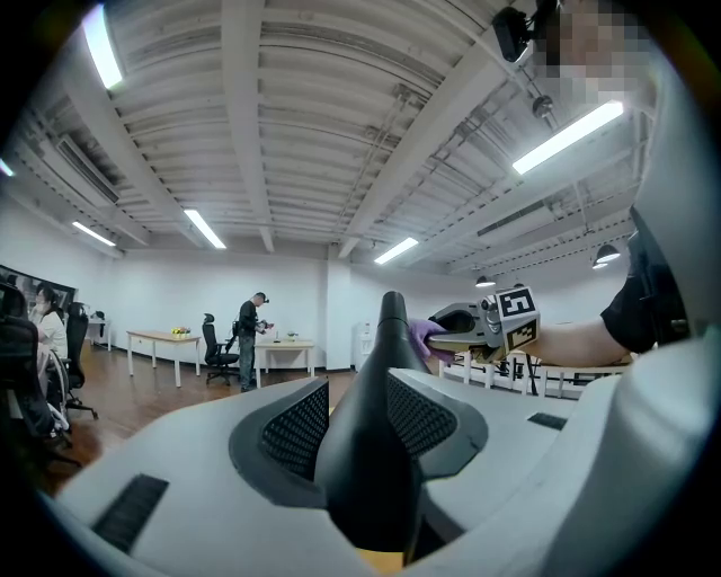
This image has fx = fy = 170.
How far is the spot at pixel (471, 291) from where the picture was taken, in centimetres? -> 516.0 cm
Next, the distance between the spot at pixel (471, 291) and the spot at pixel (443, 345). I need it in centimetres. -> 620.1 cm
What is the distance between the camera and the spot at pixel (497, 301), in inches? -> 9.3 in
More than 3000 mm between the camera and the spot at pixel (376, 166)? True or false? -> false
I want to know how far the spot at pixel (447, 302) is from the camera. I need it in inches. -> 188.7 in
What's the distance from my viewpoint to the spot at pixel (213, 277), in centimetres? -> 294.6 cm
